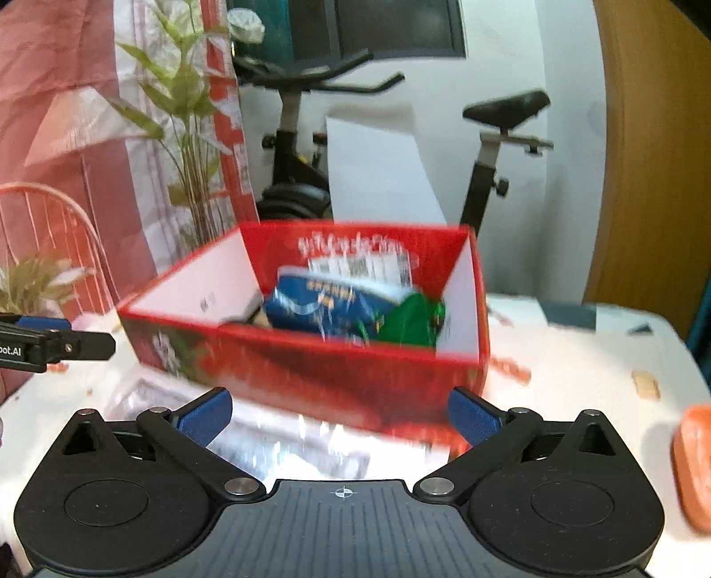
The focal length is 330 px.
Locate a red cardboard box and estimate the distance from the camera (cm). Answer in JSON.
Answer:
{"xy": [311, 369], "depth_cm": 20.3}

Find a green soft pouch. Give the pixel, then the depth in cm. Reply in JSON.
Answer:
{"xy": [411, 320], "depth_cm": 29.7}

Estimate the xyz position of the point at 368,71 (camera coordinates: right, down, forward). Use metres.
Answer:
(0.096, -0.840, 0.947)

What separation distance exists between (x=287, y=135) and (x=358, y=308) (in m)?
0.781

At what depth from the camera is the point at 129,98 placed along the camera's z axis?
1.507ft

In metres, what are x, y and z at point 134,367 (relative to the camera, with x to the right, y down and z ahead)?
(-0.202, 0.056, 0.277)

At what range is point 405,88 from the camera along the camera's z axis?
3.082 feet

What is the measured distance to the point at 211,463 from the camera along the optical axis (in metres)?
0.068

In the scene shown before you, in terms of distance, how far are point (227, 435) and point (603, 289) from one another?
0.680 meters

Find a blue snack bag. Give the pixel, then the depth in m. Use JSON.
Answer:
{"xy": [320, 307], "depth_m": 0.349}

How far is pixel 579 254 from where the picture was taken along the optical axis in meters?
0.639

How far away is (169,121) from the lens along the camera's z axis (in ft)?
1.904

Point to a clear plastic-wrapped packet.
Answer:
[285, 440]

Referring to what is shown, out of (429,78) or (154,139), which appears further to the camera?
(429,78)

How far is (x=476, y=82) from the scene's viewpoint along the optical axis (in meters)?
0.847

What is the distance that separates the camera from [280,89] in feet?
2.616

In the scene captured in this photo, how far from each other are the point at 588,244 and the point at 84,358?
2.771ft

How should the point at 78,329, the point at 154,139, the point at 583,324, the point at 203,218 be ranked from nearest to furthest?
the point at 583,324, the point at 78,329, the point at 154,139, the point at 203,218

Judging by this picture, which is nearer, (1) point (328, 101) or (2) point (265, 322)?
(2) point (265, 322)

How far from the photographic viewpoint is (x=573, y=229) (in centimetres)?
68.0

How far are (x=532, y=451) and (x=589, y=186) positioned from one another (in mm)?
759
